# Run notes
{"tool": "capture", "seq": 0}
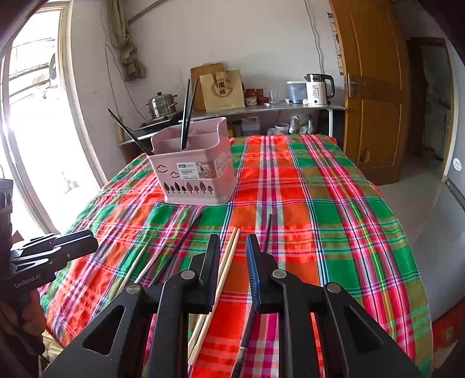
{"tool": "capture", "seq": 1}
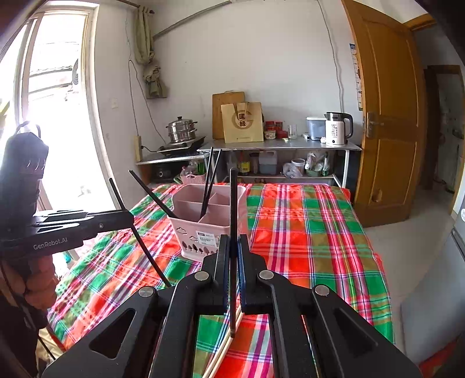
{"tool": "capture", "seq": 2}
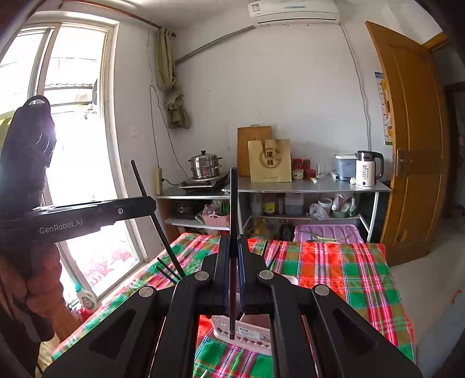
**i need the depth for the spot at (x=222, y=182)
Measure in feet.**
4.8

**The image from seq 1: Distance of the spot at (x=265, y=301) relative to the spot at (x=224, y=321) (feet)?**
0.8

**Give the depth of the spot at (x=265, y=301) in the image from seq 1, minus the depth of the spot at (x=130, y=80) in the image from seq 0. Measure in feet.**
-4.1

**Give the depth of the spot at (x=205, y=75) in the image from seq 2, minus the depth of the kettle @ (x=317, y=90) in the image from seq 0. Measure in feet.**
1.7

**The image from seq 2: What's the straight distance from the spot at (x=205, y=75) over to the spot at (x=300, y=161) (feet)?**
4.0

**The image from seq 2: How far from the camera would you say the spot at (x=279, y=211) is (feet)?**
5.0

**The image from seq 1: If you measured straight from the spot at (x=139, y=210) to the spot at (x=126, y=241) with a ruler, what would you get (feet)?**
0.6

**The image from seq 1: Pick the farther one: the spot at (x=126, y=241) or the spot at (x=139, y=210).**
spot at (x=139, y=210)

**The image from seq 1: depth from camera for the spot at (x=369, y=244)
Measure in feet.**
1.1

